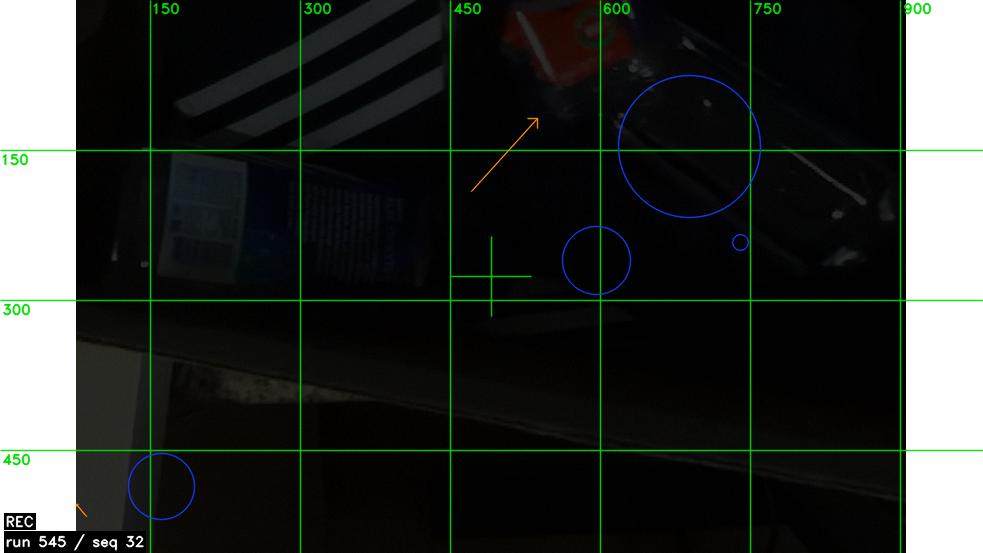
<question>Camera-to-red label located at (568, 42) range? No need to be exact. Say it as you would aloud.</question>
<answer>fourteen inches</answer>
